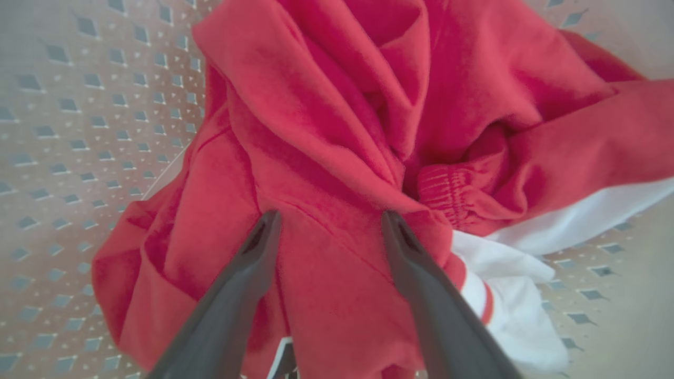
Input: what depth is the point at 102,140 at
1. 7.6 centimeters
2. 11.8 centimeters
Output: 2
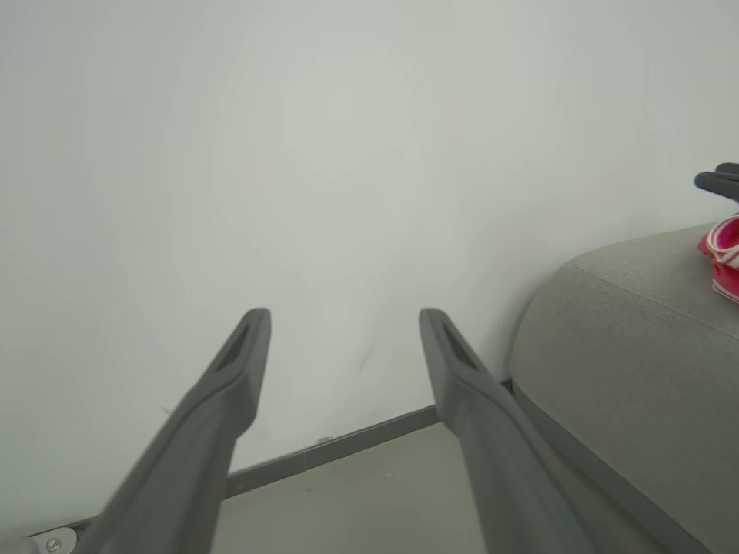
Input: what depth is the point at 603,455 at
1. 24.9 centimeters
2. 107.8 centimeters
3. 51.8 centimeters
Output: 3
